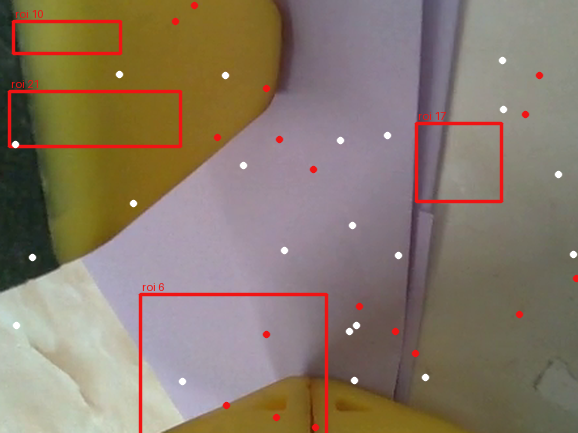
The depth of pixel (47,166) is 4.9 cm.
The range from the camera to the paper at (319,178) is 8.0 cm.
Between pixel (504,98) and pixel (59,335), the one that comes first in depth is pixel (504,98).
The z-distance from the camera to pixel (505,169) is 6.5 cm.
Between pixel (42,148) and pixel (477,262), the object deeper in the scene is pixel (477,262).
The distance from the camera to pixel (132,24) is 4.8 cm.
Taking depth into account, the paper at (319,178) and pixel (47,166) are 4.1 cm apart.
